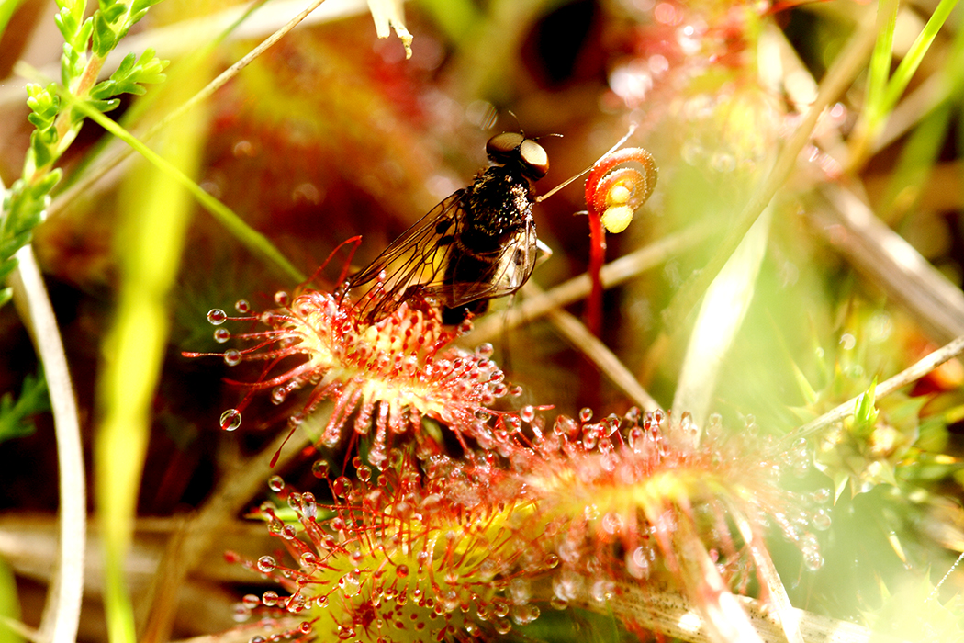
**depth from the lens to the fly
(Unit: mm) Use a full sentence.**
The fly sits 29 millimetres from the camera.

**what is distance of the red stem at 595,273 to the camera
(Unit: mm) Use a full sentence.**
The z-distance from the camera to the red stem at 595,273 is 32 millimetres.

